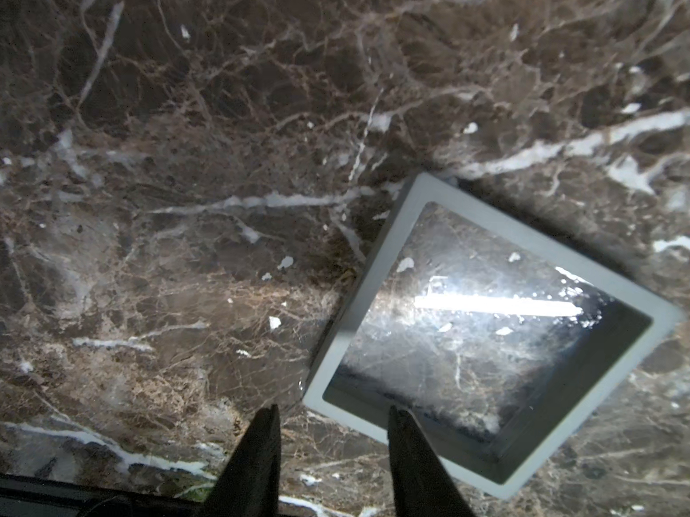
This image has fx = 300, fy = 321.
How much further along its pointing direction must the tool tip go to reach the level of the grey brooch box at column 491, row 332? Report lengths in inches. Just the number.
1.8
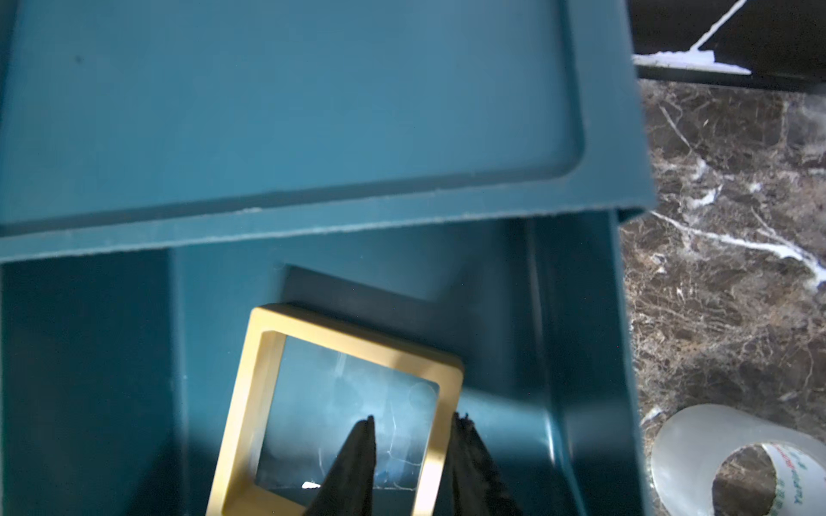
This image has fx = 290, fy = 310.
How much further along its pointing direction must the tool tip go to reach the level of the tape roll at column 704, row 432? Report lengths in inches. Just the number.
3.0
